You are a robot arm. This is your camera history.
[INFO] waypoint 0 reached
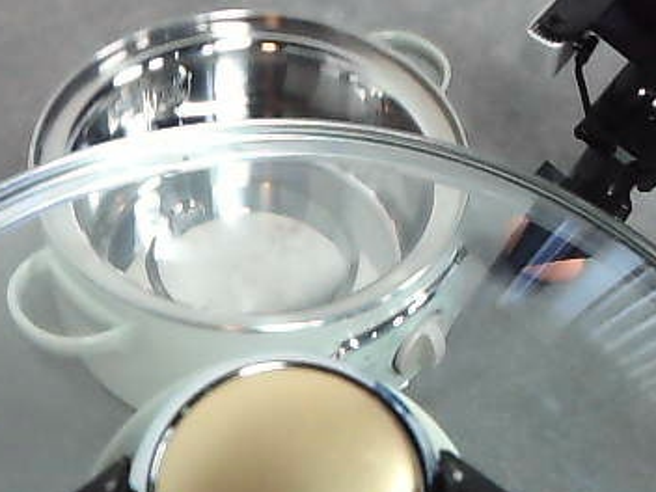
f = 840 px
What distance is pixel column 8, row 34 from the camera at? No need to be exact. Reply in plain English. Depth: 0.72 m.
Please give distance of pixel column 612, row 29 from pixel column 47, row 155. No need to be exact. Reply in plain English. That's roughly 0.30 m.
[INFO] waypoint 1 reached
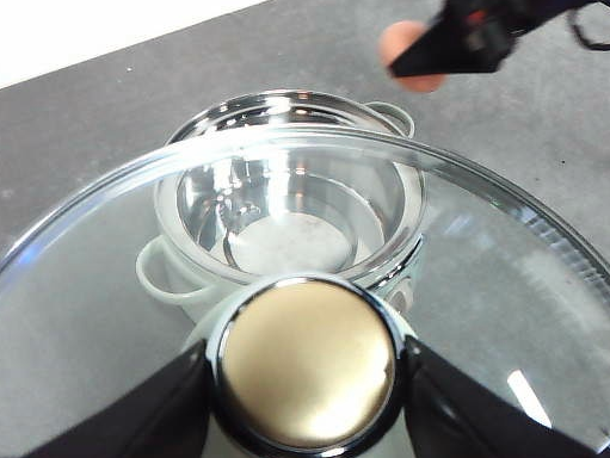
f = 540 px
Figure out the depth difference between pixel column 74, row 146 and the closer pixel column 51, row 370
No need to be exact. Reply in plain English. Pixel column 74, row 146 is farther by 0.19 m.
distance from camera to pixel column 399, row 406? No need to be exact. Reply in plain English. 0.11 m or so.
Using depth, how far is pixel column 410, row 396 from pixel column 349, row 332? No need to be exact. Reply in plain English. About 0.02 m, straight-line.
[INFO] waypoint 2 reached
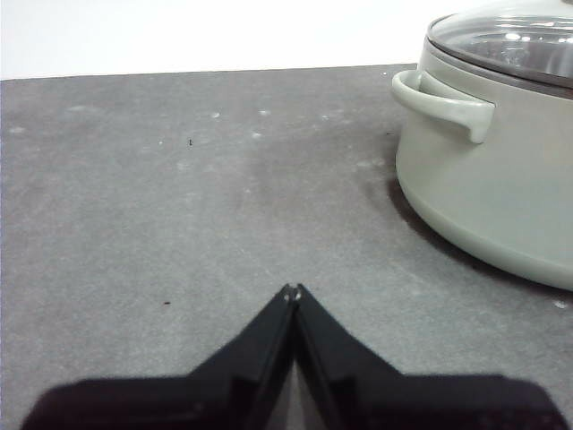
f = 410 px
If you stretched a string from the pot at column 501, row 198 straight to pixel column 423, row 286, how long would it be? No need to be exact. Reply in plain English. I'd say 0.08 m.
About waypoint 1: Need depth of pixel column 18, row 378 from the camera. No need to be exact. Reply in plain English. Maybe 0.49 m.
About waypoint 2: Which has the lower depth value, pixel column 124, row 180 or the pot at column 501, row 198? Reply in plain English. It's the pot at column 501, row 198.
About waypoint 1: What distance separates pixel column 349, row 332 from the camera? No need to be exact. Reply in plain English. I'd estimate 0.12 m.
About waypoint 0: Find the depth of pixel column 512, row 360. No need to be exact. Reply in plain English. 0.55 m, roughly.
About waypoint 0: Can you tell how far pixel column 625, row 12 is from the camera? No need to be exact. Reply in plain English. 0.43 m, roughly.
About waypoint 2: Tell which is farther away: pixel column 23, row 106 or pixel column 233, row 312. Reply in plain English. Pixel column 23, row 106 sits farther back.
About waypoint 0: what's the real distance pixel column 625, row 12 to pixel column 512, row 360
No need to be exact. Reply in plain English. The distance is about 0.22 m.
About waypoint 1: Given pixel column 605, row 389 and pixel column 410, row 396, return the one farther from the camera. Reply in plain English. It's pixel column 605, row 389.
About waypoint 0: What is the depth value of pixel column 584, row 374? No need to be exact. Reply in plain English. Approximately 0.55 m.
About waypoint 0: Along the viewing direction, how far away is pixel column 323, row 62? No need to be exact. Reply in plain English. I'd estimate 0.53 m.
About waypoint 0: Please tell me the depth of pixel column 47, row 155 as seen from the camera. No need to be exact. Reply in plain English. Maybe 0.46 m.
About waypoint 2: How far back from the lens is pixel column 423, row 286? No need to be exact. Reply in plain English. I'd estimate 0.29 m.
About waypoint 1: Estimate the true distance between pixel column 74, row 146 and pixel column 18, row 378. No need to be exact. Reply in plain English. The distance is about 0.31 m.
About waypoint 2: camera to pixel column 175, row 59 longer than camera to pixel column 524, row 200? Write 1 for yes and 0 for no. 1
